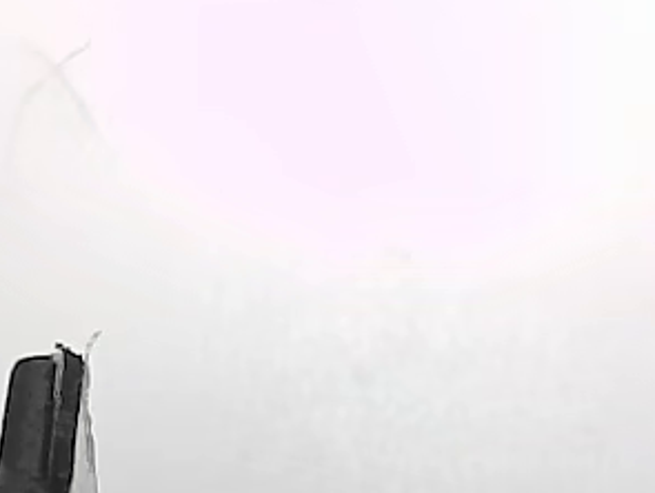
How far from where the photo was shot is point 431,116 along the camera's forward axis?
241 mm

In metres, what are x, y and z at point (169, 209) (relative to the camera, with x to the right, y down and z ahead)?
(-0.024, -0.005, 0.230)

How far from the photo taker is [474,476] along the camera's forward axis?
0.22m

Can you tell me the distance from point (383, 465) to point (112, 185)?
5.8cm

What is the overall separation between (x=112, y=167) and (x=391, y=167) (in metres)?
0.04

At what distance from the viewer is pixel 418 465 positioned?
8.77 inches

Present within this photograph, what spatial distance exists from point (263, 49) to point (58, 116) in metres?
0.03

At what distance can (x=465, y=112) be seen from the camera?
24.2cm

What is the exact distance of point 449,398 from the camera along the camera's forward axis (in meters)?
0.23

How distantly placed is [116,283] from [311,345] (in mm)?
30

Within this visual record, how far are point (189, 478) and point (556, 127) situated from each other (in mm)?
81

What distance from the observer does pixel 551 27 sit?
0.25 meters

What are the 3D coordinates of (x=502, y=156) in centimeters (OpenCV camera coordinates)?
(2.8, -1.4, 24.0)

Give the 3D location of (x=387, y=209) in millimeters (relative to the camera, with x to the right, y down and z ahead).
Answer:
(9, -6, 235)

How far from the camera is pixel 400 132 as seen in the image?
9.41 inches

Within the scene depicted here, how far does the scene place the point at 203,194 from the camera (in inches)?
9.11

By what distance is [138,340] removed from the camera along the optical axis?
0.22 m

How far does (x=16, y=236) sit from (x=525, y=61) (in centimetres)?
8.6
